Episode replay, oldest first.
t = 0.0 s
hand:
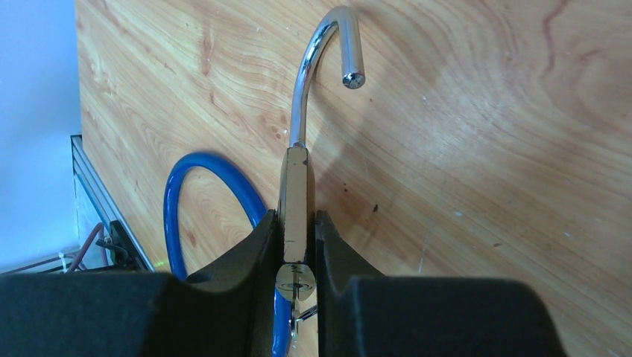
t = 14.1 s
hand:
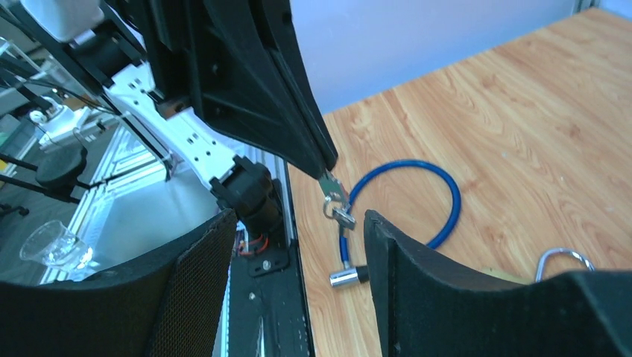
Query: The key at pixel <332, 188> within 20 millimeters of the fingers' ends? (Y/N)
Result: N
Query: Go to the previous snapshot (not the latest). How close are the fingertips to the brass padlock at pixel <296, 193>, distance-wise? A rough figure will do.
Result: 26 millimeters
